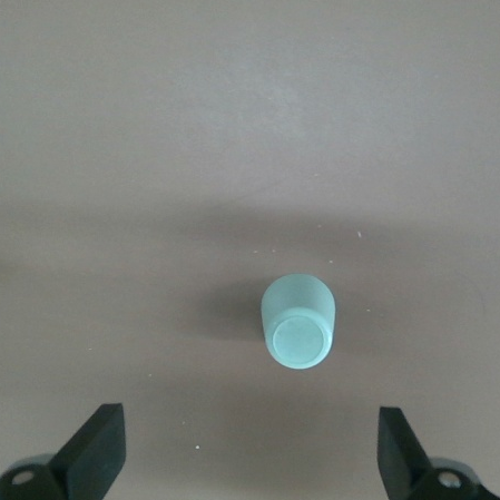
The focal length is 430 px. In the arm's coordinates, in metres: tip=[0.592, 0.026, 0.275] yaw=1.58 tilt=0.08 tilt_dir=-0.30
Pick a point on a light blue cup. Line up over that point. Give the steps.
Light blue cup: at (297, 302)
Spot straight below the gripper: (277, 265)
Gap right in the image ≈ 0.019 m
Gap up in the image ≈ -0.019 m
Image right, in the arm's axes = (cos(yaw), sin(yaw)) = (cos(1.58), sin(1.58)) = (-0.009, 1.000)
Image up, in the arm's axes = (-sin(yaw), cos(yaw)) = (-1.000, -0.009)
Move = gap right × image right + gap up × image up = 0.019 × (-0.009, 1.000) + (-0.019) × (-1.000, -0.009) = (0.019, 0.019) m
Target = tip + move = (0.592, 0.026) + (0.019, 0.019) = (0.611, 0.045) m
Distance to move = √(0.019² + 0.019²) = 0.027 m
Lined up before the move (within 0.02 m)? 0.027 ≥ 0.02, so no
